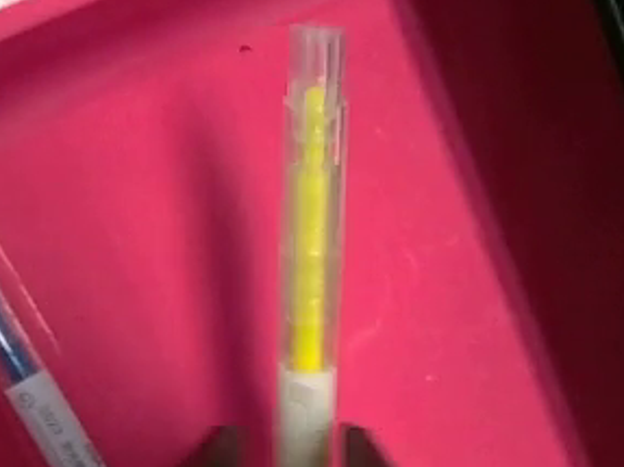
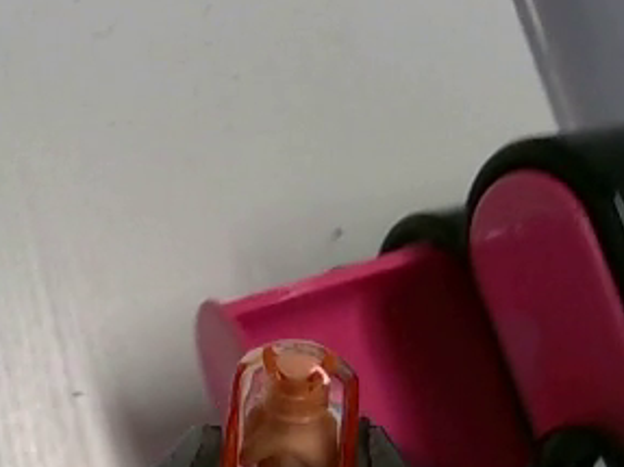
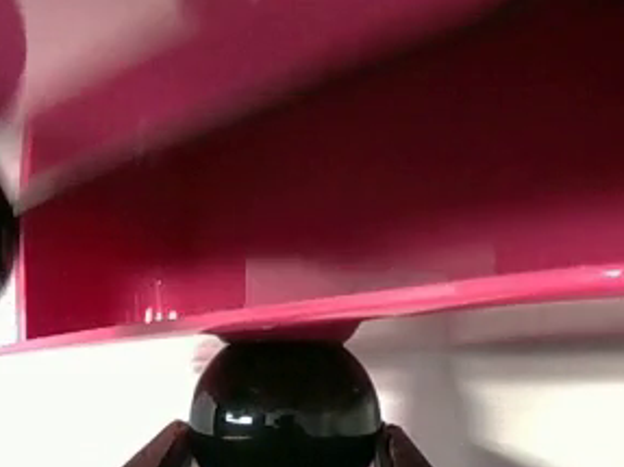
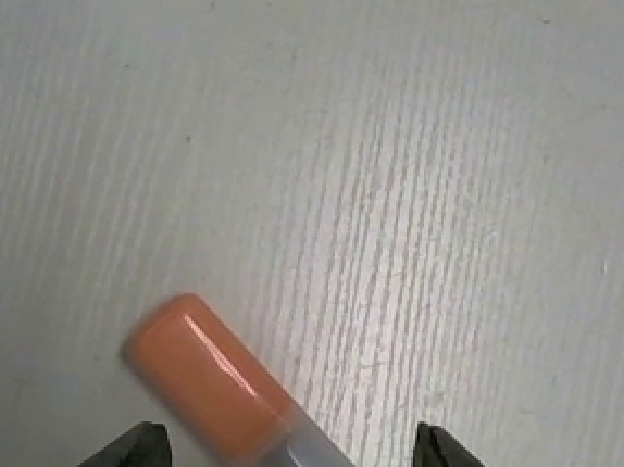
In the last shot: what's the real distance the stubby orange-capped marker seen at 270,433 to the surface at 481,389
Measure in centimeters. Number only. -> 6.4
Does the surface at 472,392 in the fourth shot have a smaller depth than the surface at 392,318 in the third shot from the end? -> Yes.
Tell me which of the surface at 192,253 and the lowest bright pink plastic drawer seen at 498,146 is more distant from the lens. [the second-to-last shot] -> surface at 192,253
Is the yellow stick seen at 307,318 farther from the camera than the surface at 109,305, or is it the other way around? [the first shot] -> surface at 109,305
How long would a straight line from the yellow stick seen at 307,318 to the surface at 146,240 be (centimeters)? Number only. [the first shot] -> 5.1
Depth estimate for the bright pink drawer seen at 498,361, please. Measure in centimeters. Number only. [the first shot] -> 18.4
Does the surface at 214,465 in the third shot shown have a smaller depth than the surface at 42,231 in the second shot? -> Yes.
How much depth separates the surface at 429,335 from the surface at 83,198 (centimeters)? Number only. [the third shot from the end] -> 6.5
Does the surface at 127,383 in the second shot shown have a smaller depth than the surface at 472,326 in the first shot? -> No.
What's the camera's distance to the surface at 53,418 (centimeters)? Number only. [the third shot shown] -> 28.7
